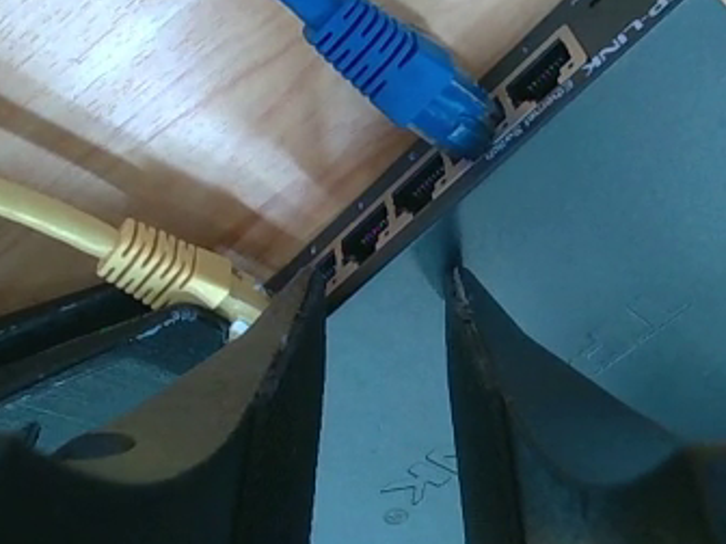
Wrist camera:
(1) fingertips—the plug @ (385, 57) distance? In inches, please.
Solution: 1.7
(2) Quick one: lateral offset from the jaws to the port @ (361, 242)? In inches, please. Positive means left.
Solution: 0.2
